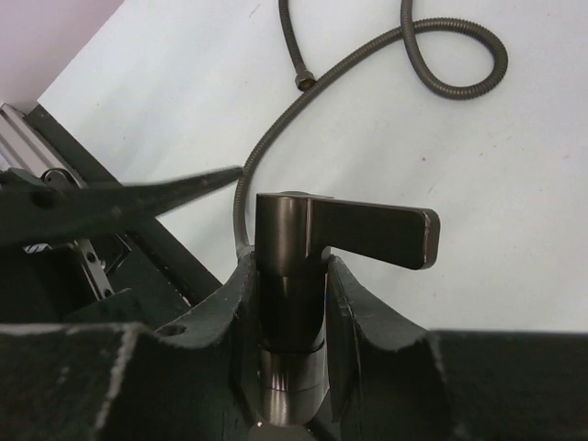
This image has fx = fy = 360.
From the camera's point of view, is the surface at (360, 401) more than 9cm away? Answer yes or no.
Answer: no
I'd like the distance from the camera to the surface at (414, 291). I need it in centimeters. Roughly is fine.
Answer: Approximately 35cm.
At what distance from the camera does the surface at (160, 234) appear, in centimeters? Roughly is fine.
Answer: Somewhere near 45cm.
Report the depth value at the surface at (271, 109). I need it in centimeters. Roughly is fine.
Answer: That's 46cm.
